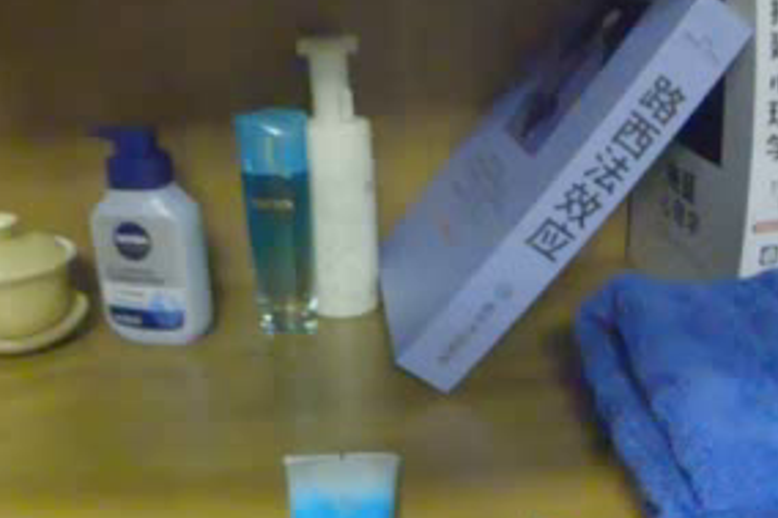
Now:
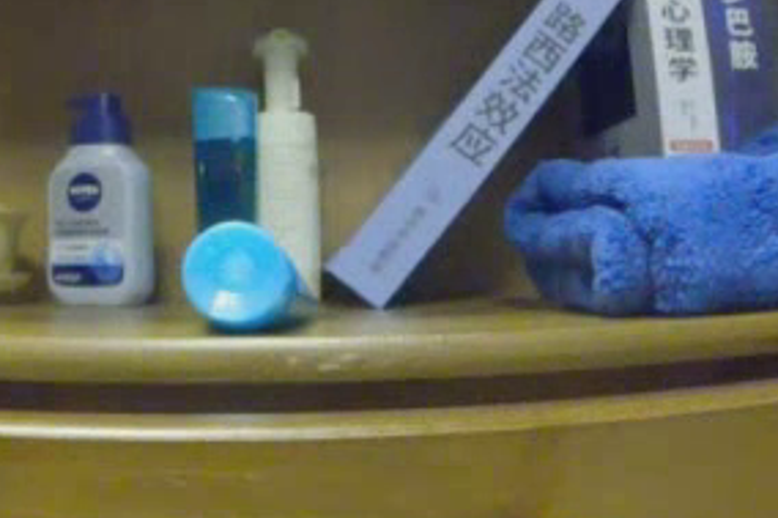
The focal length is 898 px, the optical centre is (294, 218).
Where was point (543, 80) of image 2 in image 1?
[631, 168]
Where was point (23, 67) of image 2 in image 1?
[31, 44]
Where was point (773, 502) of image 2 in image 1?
out of view
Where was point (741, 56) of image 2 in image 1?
out of view
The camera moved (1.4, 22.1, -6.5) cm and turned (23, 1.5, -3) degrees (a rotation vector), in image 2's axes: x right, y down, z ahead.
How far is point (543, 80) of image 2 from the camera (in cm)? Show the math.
In image 1: (631, 168)
Lens distortion: too large to triangulate
Depth ≈ 44.6 cm
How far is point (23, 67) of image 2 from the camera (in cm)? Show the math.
In image 1: (31, 44)
Lens distortion: too large to triangulate
Depth ≈ 62.0 cm
